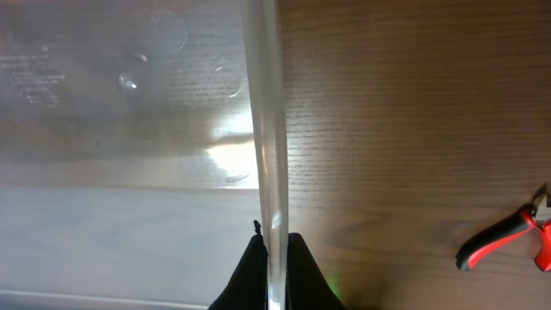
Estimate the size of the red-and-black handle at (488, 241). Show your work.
Actual span ~ 7.7 cm
Edge pixels: (456, 263), (530, 214)
Span in pixels = sqrt((530 - 456)**2 + (263 - 214)**2) = 89 px
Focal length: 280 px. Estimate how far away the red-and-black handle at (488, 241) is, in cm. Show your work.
Depth = focal length * actual span / span in pixels = 280 * 7.7 / 89 = 24.2 cm
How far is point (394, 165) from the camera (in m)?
0.212
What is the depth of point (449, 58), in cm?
16.3
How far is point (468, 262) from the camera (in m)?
0.260
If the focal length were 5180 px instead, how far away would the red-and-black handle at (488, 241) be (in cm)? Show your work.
Depth = focal length * actual span / span in pixels = 5180 * 7.7 / 89 = 448.2 cm
